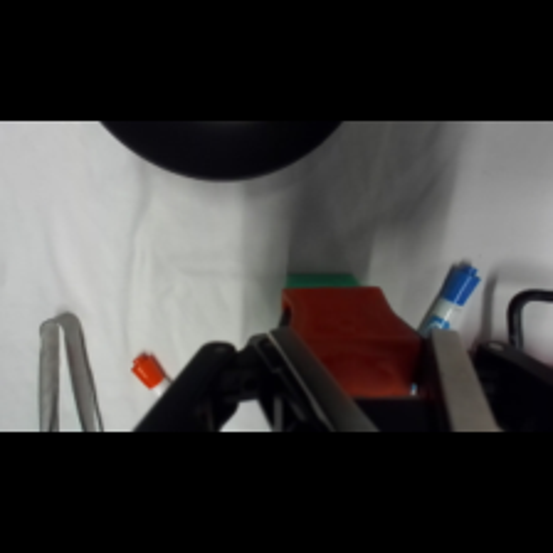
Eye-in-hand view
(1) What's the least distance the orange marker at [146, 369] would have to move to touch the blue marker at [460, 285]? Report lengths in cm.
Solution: about 22.4 cm
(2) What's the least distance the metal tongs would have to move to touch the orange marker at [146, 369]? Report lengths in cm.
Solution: about 4.5 cm
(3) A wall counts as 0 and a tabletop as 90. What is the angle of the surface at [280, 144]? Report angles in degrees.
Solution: about 29 deg
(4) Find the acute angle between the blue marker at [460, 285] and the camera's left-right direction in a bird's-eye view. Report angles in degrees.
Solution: about 62 deg
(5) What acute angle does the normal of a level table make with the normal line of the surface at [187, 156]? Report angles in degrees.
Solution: about 59 deg
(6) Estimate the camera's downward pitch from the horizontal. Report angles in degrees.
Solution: about 75 deg
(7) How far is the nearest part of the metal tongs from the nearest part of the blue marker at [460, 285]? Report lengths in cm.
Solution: about 29.4 cm
